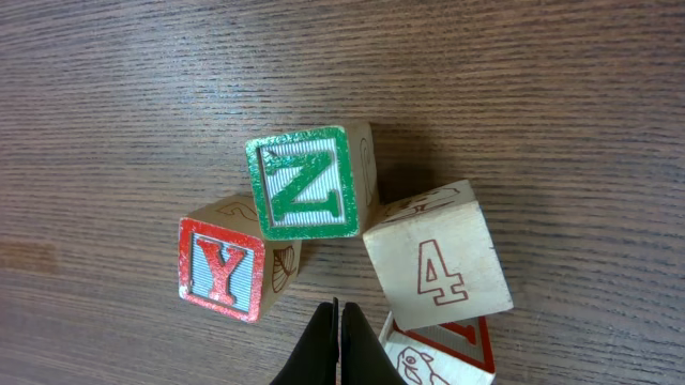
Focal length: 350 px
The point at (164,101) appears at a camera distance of 13.5 centimetres.
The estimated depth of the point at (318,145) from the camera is 9.0 centimetres.
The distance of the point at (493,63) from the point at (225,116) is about 9.2 centimetres.
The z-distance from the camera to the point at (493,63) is 10.0 centimetres.
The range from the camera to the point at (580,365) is 11.2 centimetres.
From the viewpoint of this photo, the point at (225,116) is 12.9 centimetres away.
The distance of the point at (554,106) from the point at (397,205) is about 5.3 centimetres.
